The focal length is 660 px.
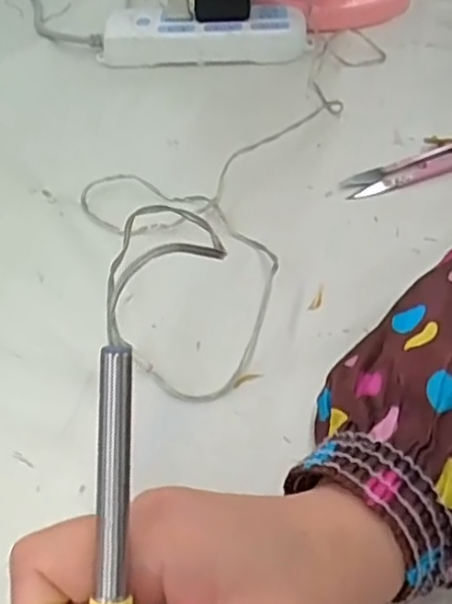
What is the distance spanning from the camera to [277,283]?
0.375m

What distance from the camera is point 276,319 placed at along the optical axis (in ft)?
1.181

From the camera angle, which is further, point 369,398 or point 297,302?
point 297,302

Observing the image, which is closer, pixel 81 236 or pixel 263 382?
pixel 263 382

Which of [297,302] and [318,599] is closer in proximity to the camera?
[318,599]

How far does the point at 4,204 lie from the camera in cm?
44.0

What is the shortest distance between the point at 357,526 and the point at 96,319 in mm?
187

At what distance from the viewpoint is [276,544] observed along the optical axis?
0.199 m

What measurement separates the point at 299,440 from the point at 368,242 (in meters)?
0.148

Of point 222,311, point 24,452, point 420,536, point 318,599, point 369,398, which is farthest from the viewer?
point 222,311

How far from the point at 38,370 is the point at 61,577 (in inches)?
6.69

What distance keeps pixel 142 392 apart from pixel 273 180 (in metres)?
0.188

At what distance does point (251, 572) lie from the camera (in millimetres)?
189

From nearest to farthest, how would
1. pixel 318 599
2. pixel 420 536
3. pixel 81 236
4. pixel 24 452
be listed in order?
1. pixel 318 599
2. pixel 420 536
3. pixel 24 452
4. pixel 81 236

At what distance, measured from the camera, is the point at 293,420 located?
316 mm

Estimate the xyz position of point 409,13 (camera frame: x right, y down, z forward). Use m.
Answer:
(0.175, -0.276, 0.623)

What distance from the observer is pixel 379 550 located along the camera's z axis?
8.50 inches

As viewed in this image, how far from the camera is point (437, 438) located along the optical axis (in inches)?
9.30

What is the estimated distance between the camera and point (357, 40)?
597 millimetres

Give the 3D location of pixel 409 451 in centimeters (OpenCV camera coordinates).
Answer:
(6.3, 5.2, 23.6)

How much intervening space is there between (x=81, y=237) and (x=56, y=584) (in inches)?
10.47

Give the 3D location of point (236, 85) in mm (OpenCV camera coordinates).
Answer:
(10, -196, 592)

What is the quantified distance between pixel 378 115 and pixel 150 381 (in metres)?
0.318
